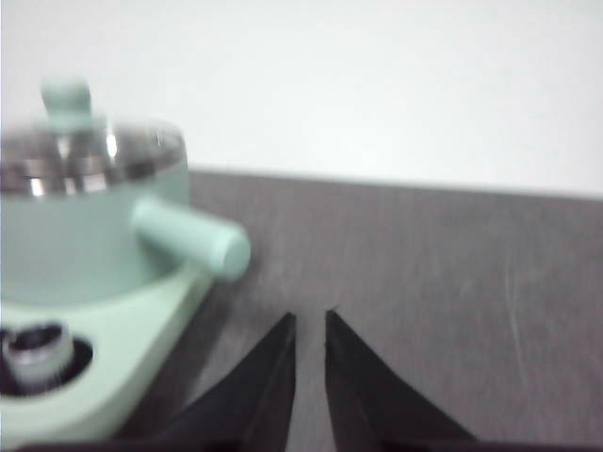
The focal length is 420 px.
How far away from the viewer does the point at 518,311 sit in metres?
0.409

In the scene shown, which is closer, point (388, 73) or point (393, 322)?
point (393, 322)

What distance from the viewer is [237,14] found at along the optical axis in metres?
0.664

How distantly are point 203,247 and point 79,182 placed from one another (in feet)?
0.289

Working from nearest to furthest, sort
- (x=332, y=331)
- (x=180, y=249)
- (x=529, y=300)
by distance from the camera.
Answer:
1. (x=332, y=331)
2. (x=180, y=249)
3. (x=529, y=300)

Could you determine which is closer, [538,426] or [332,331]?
[332,331]

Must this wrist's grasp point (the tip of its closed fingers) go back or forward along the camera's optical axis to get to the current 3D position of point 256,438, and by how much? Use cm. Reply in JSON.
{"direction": "back", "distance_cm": 5.1}

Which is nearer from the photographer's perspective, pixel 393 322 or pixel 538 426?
pixel 538 426

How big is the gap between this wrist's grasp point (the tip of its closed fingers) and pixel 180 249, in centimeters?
16.5

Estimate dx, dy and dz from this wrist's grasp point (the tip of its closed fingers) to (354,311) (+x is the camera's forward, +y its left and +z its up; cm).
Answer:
(27.4, -4.2, -5.2)

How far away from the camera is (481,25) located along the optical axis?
626 mm

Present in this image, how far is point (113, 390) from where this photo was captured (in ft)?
0.761

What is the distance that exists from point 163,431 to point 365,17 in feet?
2.224

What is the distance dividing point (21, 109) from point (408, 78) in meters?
0.690

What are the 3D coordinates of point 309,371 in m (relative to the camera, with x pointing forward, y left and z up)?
(0.326, 0.000, -0.113)

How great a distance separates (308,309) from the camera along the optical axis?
1.305 ft

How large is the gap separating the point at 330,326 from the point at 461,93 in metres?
0.647

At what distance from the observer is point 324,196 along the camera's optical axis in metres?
0.675

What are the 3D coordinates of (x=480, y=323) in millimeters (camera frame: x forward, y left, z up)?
(389, -157, -90)

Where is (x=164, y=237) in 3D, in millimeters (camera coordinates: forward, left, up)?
(275, 93, -9)

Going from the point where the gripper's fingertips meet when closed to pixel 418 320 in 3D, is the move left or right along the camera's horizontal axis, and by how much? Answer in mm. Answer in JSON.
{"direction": "right", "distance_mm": 99}

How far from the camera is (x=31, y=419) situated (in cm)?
21.2

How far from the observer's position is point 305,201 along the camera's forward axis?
654 mm

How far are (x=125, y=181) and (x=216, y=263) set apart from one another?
8.8cm

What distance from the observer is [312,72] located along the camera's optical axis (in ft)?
2.246

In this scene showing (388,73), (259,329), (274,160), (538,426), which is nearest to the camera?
(538,426)

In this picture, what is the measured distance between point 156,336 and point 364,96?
0.534m
